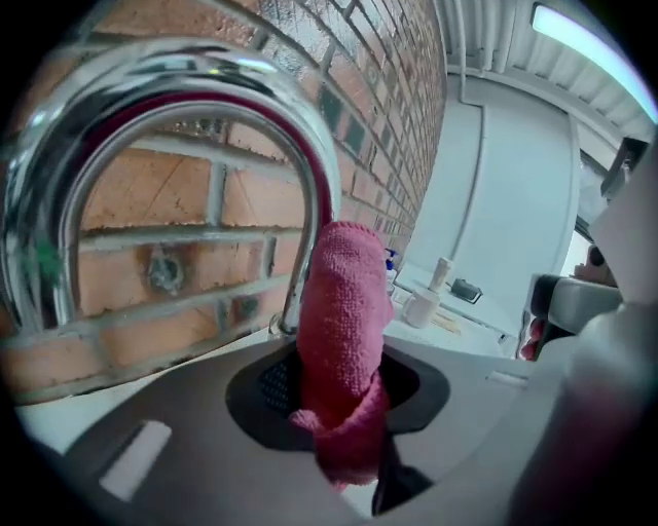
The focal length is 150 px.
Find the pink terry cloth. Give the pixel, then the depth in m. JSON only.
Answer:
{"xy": [344, 340], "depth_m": 0.059}

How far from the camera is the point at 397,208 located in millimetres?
525

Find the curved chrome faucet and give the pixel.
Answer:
(196, 98)

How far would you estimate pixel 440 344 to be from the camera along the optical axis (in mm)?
326

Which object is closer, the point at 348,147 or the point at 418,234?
the point at 348,147

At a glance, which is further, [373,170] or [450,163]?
[450,163]

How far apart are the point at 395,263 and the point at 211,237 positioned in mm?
1013

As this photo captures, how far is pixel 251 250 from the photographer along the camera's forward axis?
0.144m

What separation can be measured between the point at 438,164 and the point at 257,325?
151.3cm

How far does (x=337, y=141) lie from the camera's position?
0.170 m

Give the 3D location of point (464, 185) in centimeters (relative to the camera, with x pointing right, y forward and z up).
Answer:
(103.9, 91.3, 58.5)

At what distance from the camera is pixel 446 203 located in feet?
3.308

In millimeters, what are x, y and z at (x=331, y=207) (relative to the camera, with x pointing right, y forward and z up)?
(1, 85, 30)

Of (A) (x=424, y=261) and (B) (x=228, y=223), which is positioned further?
(A) (x=424, y=261)

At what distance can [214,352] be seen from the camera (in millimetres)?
141

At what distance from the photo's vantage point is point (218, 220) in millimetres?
107

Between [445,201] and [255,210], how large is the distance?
1.374 metres

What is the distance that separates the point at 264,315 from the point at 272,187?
0.163 m

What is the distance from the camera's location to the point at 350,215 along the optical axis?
10.76 inches
